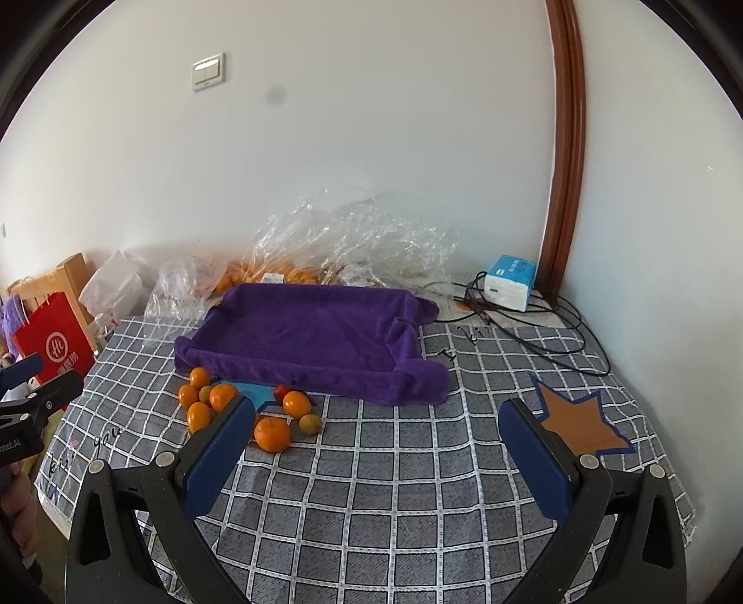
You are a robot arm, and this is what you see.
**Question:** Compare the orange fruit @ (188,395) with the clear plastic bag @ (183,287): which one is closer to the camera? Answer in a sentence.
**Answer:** For the orange fruit @ (188,395) versus the clear plastic bag @ (183,287), closer to the camera is the orange fruit.

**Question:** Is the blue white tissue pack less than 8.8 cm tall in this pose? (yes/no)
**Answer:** yes

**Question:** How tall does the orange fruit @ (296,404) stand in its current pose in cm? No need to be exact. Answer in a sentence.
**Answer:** The orange fruit @ (296,404) rises 2 cm from the table.

